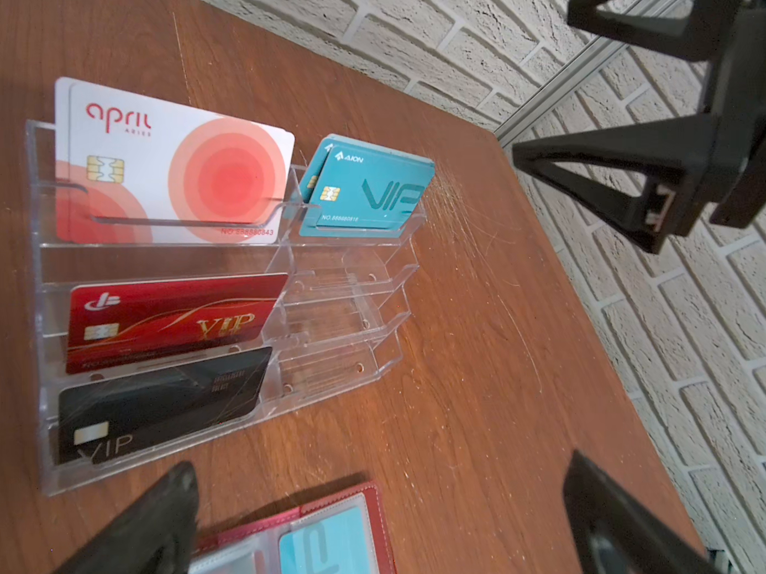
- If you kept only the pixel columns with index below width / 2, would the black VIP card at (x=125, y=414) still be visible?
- yes
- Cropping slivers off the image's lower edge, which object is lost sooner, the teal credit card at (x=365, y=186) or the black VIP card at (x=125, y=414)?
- the black VIP card
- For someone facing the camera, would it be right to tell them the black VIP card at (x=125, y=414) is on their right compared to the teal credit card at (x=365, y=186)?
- yes
